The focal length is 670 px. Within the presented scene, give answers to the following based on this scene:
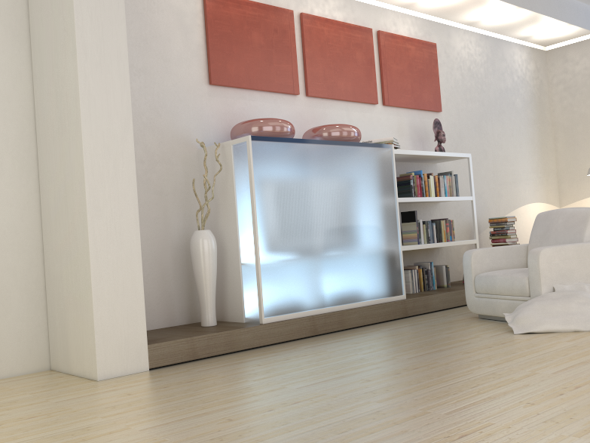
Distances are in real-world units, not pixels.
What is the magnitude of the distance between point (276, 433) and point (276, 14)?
4409mm

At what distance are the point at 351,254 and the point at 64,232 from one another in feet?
7.78

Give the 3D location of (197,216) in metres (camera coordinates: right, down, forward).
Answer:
(-0.74, -0.03, 5.07)

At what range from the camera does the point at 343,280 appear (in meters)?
5.51

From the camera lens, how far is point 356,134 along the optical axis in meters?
5.87

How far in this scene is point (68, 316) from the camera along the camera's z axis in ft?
14.0

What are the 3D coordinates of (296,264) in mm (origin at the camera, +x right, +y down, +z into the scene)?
(11, 332, 5169)

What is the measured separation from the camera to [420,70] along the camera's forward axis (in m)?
7.50

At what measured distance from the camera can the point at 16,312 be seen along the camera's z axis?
4.39 metres

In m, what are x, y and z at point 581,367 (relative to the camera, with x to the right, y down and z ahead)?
(1.45, 0.74, 3.45)

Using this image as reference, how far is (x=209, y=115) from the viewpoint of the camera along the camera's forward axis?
555 cm

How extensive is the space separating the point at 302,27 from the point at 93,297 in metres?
3.51

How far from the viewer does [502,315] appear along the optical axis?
529 centimetres

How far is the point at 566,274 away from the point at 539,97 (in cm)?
505

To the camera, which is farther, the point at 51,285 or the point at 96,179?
the point at 51,285

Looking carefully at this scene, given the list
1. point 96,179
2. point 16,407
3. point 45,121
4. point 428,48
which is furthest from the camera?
point 428,48

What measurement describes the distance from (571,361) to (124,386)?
2451mm

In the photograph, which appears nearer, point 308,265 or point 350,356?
point 350,356

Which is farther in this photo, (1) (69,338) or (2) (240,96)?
(2) (240,96)

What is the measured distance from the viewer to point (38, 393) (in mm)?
3736

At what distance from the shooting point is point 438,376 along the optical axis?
11.4 feet

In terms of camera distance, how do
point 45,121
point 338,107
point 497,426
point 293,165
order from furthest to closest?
point 338,107 → point 293,165 → point 45,121 → point 497,426

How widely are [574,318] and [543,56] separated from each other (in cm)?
595
